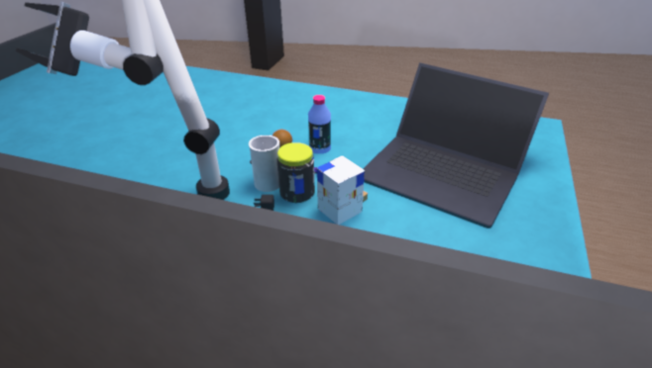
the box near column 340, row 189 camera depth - 89.9 centimetres
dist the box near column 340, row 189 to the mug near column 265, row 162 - 20.3 centimetres
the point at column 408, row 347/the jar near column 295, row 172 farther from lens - The jar near column 295, row 172
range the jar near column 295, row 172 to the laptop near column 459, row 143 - 46.1 centimetres
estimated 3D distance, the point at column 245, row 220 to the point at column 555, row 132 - 117.1 centimetres
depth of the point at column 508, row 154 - 108.7 centimetres
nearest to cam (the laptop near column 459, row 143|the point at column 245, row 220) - The point at column 245, row 220
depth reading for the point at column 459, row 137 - 114.5 centimetres
